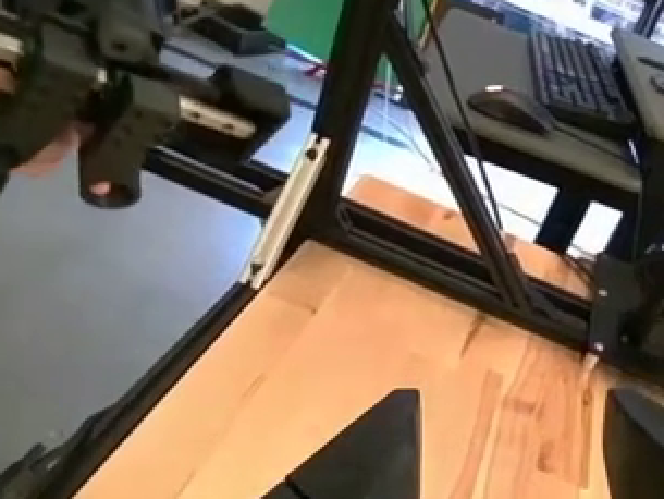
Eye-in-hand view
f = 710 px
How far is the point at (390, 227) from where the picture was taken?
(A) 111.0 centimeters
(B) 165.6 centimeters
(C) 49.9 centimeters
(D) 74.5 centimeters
D
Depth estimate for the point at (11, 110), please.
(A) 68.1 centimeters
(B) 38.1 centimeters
B
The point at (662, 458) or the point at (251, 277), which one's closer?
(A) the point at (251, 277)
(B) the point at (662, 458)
B
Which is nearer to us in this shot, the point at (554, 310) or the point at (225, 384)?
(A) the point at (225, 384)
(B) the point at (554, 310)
A
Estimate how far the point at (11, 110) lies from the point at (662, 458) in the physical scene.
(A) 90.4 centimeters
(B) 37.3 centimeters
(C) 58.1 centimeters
B
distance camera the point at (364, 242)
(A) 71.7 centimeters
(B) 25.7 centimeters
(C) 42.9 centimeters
A
